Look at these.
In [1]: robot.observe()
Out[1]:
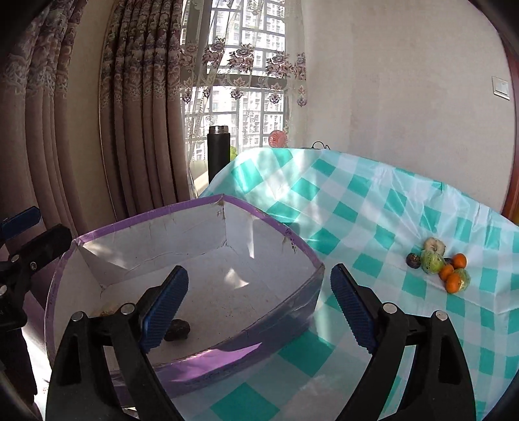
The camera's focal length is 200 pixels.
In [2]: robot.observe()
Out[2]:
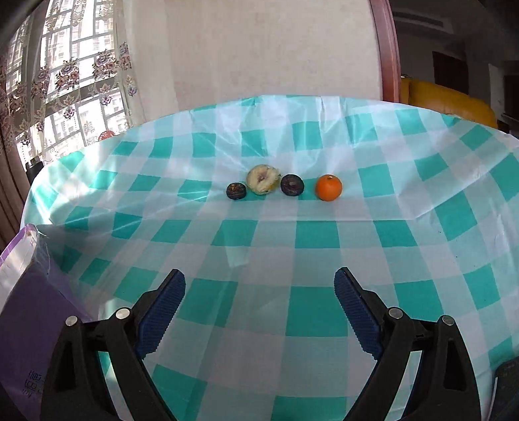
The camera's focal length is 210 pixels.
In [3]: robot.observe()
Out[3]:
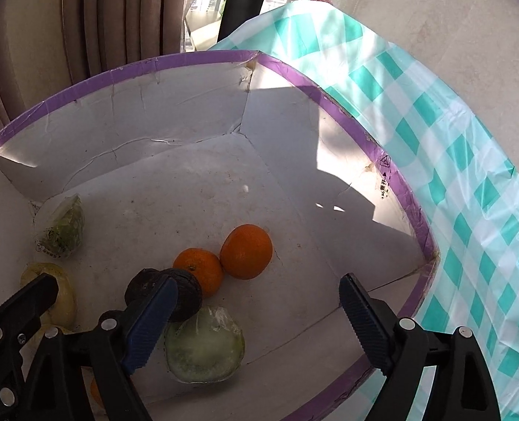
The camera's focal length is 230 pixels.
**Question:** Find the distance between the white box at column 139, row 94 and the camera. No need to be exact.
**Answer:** Around 175 millimetres.

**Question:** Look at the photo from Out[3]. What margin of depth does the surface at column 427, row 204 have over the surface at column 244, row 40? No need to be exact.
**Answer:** Around 123 millimetres.

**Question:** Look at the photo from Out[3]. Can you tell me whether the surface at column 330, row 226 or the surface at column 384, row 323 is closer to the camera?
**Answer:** The surface at column 384, row 323.

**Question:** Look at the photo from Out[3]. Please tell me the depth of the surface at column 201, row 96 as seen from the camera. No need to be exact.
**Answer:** Around 213 millimetres.

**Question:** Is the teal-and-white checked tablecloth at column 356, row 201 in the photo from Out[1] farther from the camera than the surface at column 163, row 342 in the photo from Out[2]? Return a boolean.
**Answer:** True

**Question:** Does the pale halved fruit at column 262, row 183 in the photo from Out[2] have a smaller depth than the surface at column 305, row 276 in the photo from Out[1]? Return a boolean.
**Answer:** False

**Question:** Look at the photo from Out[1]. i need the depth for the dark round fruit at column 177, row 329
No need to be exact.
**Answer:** Around 212 millimetres.

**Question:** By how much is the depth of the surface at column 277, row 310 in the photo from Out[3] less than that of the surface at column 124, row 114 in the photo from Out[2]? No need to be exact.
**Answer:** 886 millimetres.

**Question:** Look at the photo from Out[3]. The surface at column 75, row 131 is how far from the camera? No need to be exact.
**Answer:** Around 157 millimetres.

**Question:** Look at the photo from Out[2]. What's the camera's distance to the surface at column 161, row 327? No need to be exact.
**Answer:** Around 74 millimetres.

